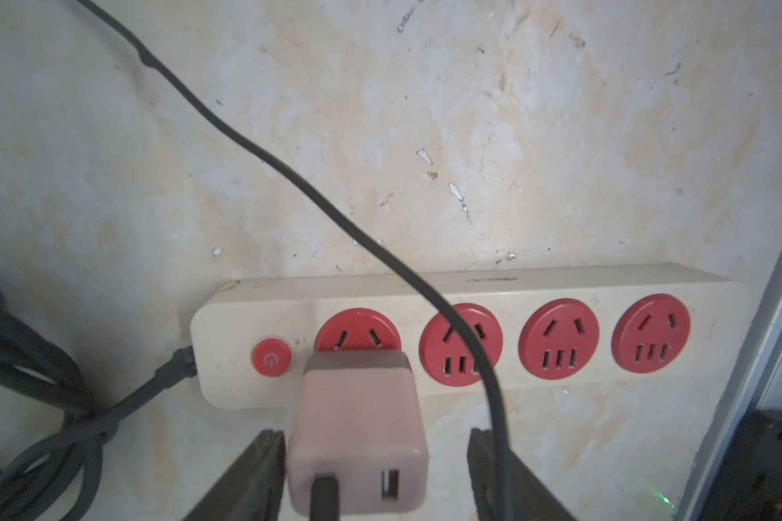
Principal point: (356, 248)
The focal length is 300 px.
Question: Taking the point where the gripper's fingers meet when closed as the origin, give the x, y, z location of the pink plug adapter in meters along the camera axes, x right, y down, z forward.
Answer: (-0.003, -0.008, -0.016)

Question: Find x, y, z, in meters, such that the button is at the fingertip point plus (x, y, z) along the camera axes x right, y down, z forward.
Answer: (-0.038, -0.017, 0.026)

